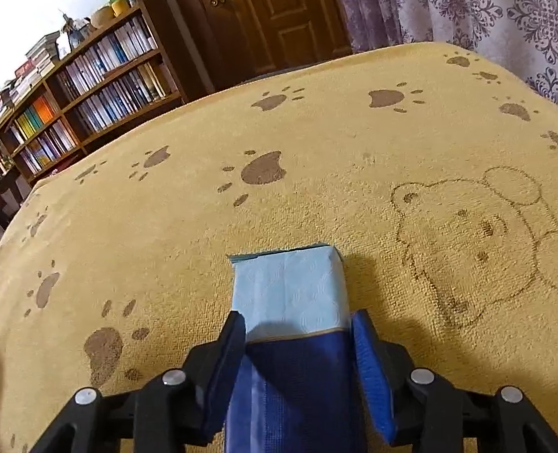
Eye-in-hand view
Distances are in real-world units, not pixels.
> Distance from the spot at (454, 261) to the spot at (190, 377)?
The distance is about 5.0 inches.
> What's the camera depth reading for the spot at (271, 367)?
I'd say 4.4 inches.
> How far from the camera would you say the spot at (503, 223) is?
The camera is 5.3 inches from the spot at (503, 223).
